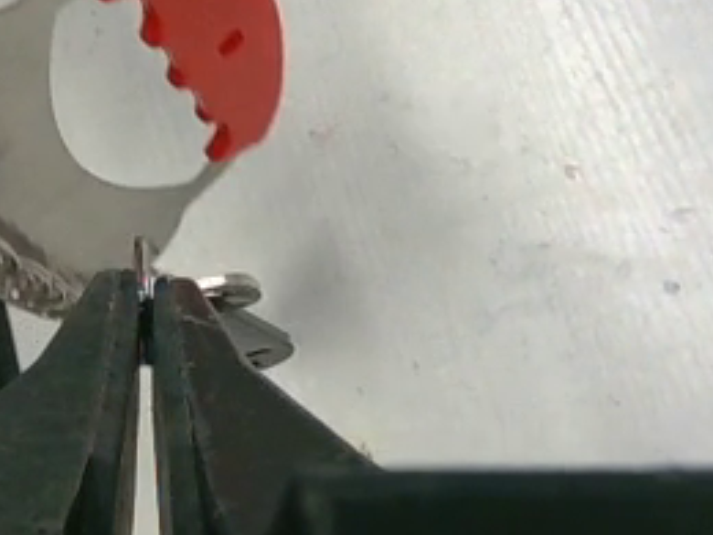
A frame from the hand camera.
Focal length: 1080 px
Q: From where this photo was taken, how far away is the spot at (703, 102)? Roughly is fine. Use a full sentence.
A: The estimated depth of the spot at (703, 102) from the camera is 33cm.
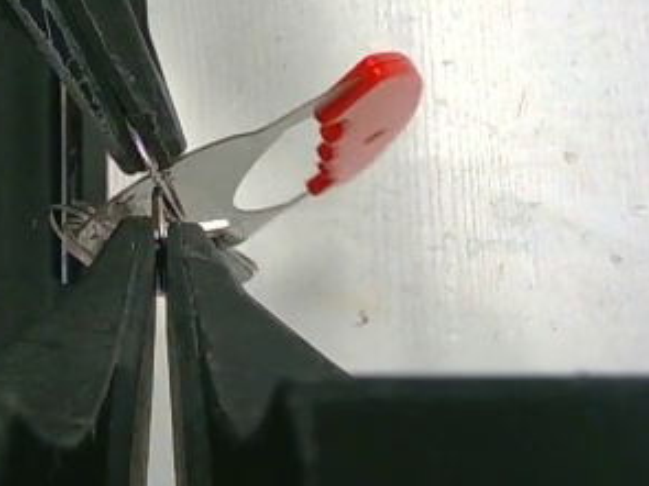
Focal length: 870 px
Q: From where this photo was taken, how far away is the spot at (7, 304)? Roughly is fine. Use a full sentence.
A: The estimated depth of the spot at (7, 304) from the camera is 37cm.
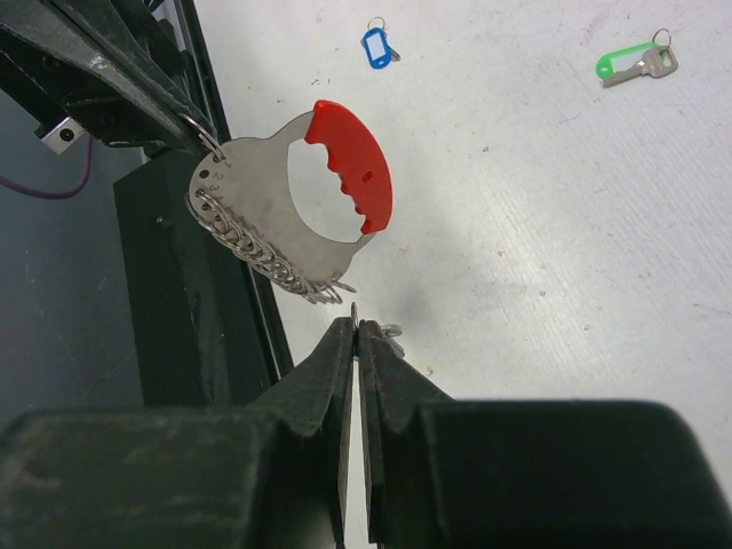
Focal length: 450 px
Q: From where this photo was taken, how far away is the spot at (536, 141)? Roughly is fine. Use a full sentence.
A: The estimated depth of the spot at (536, 141) from the camera is 37cm.
